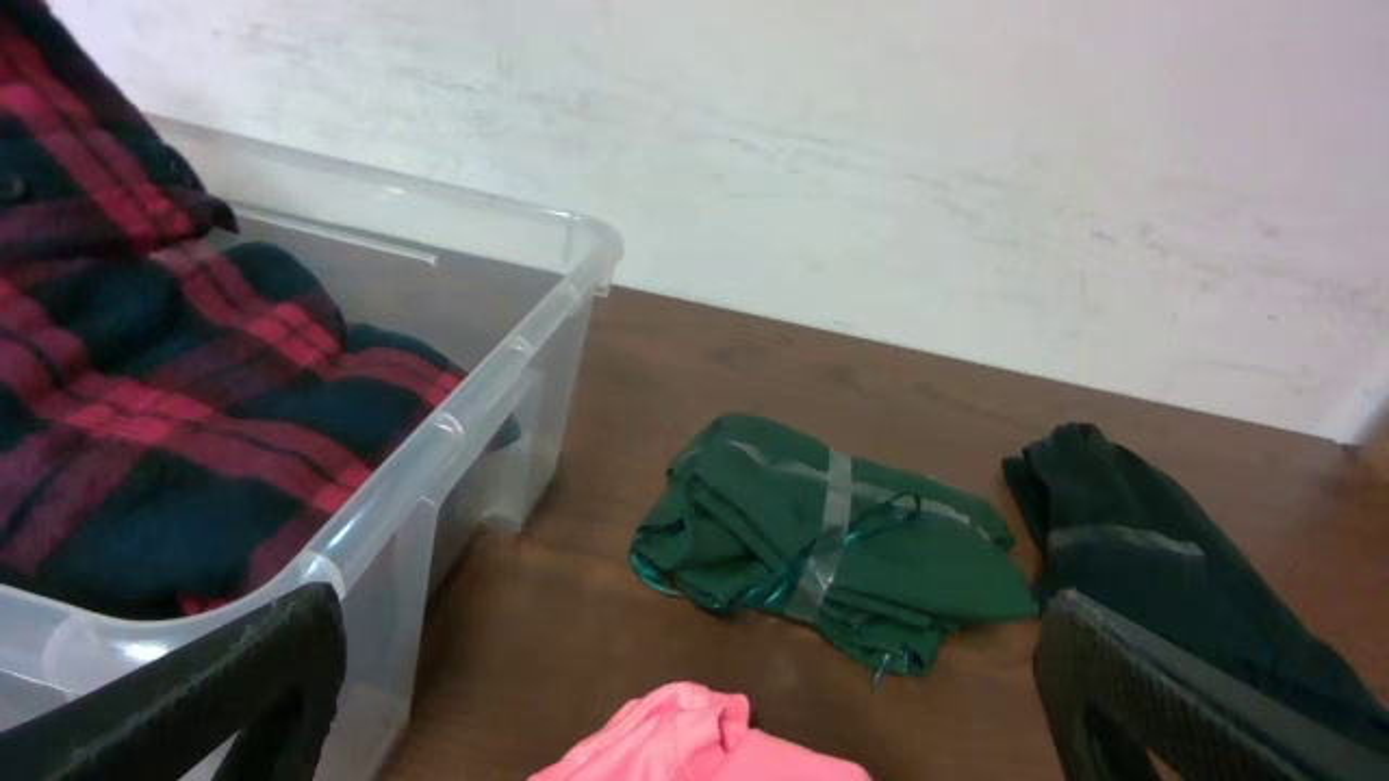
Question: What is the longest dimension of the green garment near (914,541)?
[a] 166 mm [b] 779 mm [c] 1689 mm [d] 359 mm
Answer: a

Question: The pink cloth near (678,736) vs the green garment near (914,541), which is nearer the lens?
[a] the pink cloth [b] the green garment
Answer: a

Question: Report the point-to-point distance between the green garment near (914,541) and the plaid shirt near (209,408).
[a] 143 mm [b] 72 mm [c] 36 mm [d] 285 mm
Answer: d

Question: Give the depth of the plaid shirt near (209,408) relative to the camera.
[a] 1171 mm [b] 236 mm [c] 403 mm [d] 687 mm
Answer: b

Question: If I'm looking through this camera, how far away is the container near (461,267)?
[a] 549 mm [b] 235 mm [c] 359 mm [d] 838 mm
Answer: c

